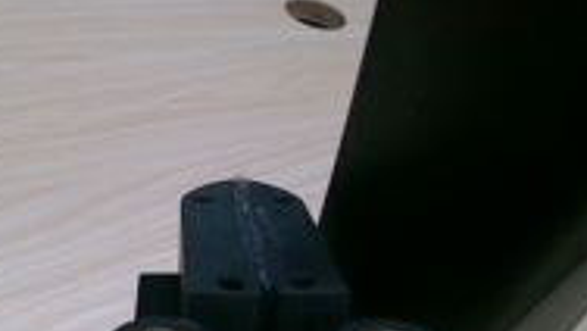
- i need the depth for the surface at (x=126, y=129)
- 14.8 inches
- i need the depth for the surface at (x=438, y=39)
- 3.6 inches
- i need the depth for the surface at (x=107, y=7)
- 18.7 inches
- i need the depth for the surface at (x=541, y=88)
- 3.2 inches
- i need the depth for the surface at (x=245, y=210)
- 4.3 inches
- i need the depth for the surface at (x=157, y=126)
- 15.3 inches
